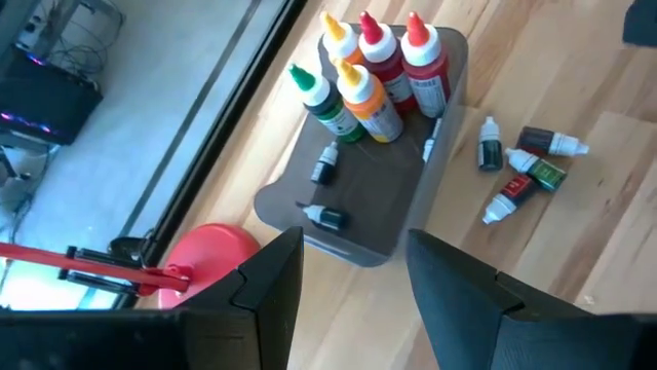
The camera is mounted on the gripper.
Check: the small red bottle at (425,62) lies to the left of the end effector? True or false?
False.
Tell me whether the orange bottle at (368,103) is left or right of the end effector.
Right.
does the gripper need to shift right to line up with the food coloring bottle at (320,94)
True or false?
False.
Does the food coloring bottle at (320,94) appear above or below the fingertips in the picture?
Above.
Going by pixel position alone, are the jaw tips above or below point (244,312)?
Above.
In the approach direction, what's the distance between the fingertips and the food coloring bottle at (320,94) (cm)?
19.3 cm.
